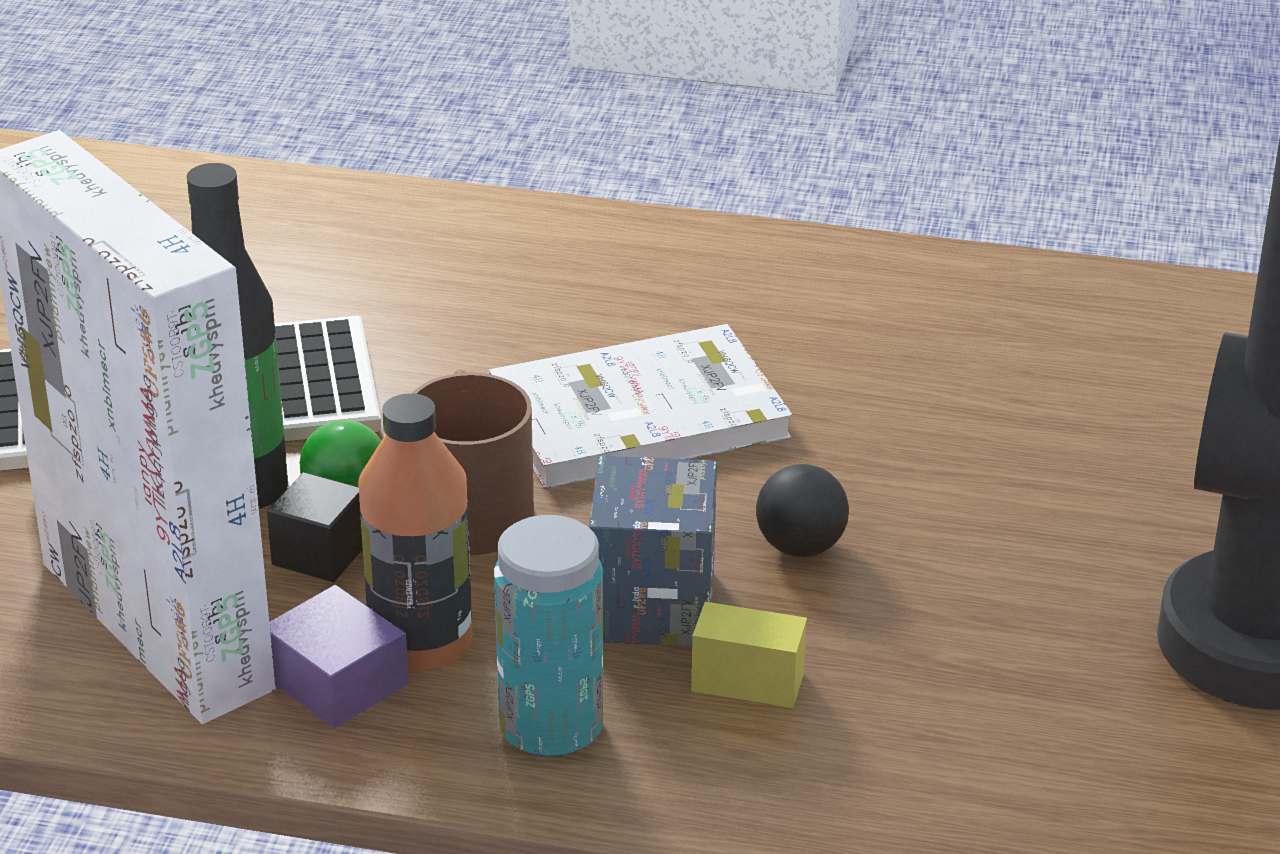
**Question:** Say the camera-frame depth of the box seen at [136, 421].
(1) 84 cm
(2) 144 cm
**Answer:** 2

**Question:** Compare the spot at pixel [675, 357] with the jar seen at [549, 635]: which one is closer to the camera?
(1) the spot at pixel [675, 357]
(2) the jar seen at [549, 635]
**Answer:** 2

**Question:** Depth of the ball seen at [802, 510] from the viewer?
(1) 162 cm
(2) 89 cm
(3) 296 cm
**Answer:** 1

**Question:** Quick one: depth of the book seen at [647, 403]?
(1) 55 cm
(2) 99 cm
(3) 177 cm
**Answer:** 3

